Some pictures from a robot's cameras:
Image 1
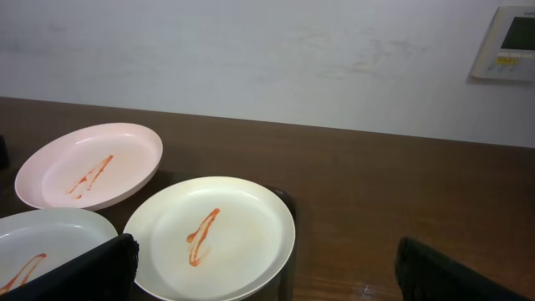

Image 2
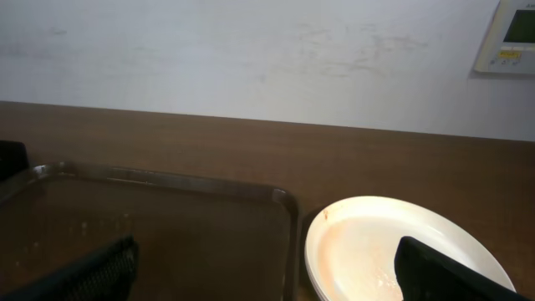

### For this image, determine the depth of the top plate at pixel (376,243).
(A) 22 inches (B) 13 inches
(B) 13 inches

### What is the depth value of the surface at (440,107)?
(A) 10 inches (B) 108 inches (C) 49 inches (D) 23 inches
(D) 23 inches

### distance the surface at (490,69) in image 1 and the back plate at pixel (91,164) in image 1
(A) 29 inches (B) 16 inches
(A) 29 inches

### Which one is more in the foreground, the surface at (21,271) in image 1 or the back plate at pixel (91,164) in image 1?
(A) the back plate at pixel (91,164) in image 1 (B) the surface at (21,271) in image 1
(B) the surface at (21,271) in image 1

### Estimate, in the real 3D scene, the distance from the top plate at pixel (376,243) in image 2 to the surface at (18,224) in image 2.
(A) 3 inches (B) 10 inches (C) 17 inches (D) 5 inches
(C) 17 inches

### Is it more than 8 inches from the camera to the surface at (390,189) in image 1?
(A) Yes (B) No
(A) Yes

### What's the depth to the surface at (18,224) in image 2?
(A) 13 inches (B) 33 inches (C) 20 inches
(A) 13 inches

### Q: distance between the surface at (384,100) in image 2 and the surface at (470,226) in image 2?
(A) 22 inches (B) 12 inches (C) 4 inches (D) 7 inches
(B) 12 inches

